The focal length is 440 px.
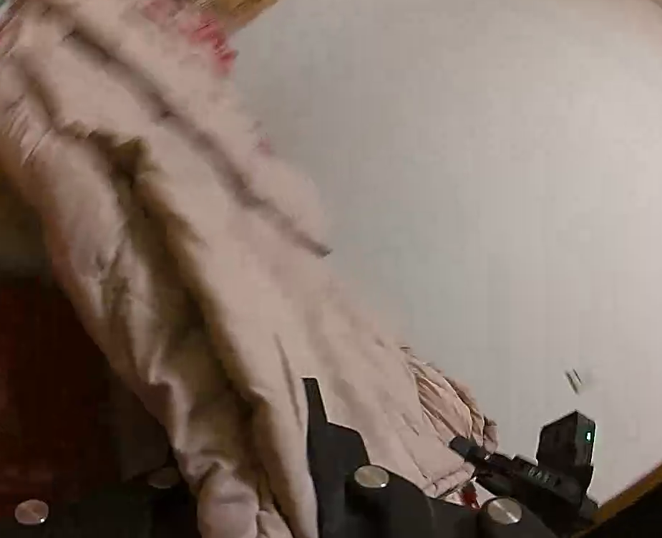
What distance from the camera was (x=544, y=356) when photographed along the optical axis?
1520mm

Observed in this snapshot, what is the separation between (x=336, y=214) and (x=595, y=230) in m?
1.101

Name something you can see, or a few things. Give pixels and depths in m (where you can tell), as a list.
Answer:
- jacket [187, 228]
- white wall [509, 156]: 1.729 m

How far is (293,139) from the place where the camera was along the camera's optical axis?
6.865 ft

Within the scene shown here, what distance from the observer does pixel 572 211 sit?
160.6cm

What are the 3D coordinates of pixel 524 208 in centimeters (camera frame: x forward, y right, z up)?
(166.5, 77.9, 23.6)

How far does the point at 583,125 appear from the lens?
1672mm

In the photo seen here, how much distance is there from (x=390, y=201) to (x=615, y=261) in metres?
0.982

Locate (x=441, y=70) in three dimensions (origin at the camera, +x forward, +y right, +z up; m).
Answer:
(1.912, 0.545, 0.916)

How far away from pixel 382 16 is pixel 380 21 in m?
0.034

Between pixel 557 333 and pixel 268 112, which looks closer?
pixel 557 333

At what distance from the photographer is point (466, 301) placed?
1.646 metres

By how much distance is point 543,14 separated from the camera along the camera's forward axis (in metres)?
1.852

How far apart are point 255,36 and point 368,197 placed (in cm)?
94.9

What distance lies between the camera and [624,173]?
5.207 feet

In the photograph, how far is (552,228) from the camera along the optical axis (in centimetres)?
161.4

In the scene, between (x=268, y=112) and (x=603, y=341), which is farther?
(x=268, y=112)
